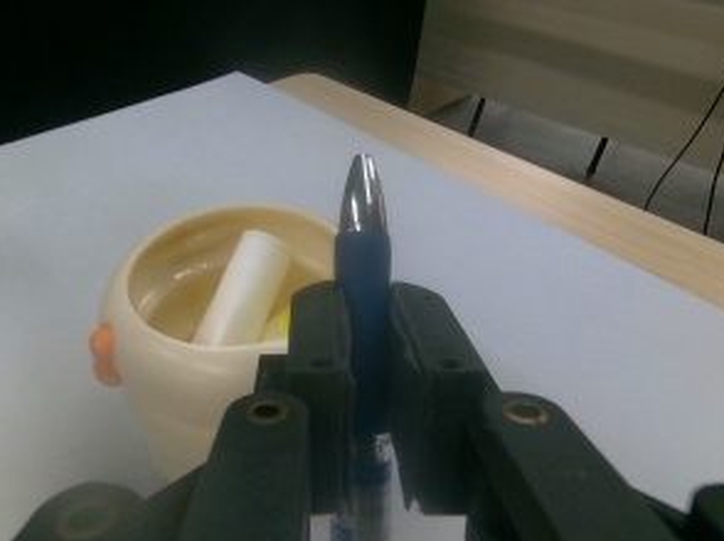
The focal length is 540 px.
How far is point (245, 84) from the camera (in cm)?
57.5
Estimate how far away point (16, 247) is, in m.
0.370
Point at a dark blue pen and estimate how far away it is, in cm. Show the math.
Position in the image: (363, 242)
Edges: (363, 156), (363, 434)
Size in pixels = 434 - 156 = 278 px
Real size ≈ 4.8 cm
Distance = focal length × real size / size in pixels = 540 × 4.8 / 278 = 9.3 cm
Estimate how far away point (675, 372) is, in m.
0.272
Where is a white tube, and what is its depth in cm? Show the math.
Position in the image: (247, 288)
Edges: (221, 283), (270, 307)
Size in pixels = √((270 - 221)² + (307 - 283)²) = 55 px
Real size ≈ 2.2 cm
Distance = focal length × real size / size in pixels = 540 × 2.2 / 55 = 21.6 cm
